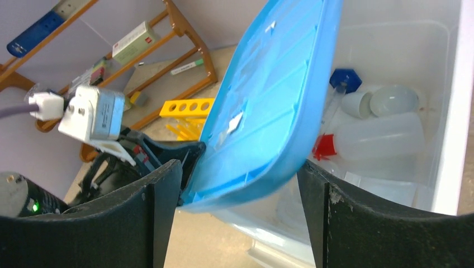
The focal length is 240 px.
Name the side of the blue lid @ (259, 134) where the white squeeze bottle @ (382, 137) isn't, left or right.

left

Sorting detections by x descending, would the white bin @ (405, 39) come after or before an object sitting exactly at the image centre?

before

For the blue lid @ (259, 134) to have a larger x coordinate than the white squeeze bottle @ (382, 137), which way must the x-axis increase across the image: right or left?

left

